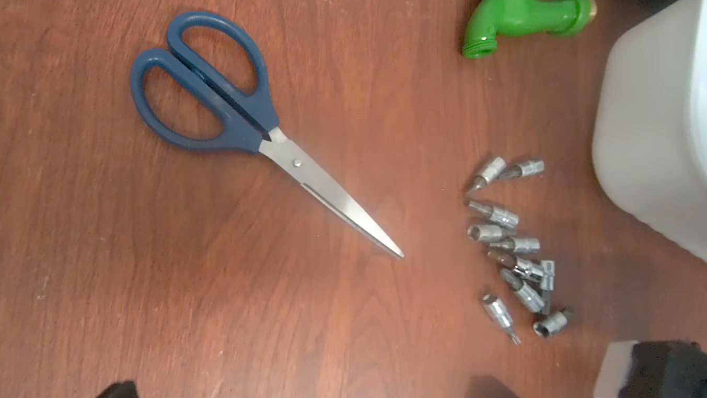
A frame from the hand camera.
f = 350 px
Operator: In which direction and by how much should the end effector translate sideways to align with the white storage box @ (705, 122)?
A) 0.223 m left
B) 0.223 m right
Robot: B) 0.223 m right
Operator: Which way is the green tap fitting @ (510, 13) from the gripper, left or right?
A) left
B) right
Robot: B) right
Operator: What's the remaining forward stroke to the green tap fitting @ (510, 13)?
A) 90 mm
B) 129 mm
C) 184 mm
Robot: C) 184 mm
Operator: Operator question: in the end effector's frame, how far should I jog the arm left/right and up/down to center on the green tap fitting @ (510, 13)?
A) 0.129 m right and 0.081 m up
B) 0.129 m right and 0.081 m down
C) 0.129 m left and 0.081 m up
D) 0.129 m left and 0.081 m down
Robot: A) 0.129 m right and 0.081 m up
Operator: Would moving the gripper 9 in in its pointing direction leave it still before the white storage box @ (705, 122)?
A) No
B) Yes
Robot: A) No
